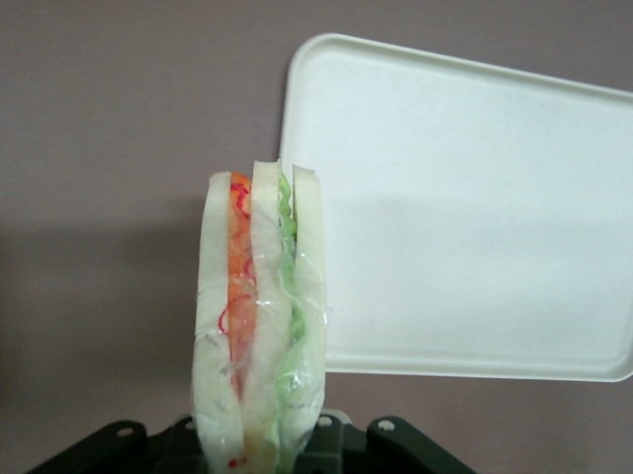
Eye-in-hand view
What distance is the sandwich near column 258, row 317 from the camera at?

107 mm.

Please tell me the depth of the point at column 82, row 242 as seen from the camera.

288 mm.

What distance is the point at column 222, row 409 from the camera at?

99 mm.

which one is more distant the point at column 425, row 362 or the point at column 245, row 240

The point at column 425, row 362.

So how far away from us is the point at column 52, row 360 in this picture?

299 mm.

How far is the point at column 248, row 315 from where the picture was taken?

107 mm.

